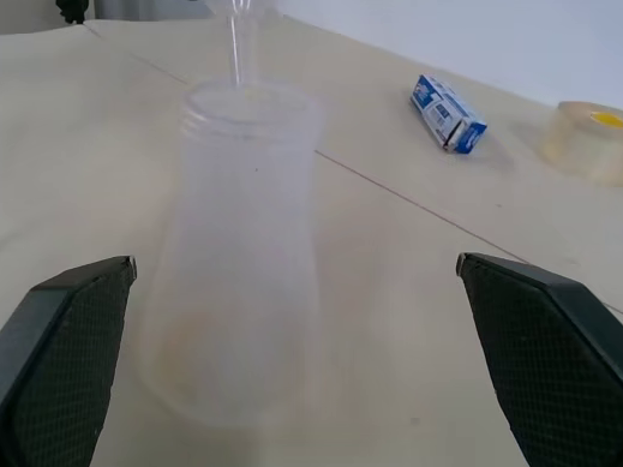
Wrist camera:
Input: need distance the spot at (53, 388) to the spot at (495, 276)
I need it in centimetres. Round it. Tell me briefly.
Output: Looks like 8 centimetres.
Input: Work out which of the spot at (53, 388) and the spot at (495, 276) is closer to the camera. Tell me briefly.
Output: The spot at (53, 388) is closer.
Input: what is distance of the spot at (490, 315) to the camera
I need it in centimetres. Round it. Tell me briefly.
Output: The spot at (490, 315) sits about 9 centimetres away.
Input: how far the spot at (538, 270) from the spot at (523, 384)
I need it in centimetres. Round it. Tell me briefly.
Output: roughly 2 centimetres
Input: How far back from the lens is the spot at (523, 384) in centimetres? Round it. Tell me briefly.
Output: Close to 8 centimetres.
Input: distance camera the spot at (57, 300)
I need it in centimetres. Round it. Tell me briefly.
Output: Maybe 7 centimetres.
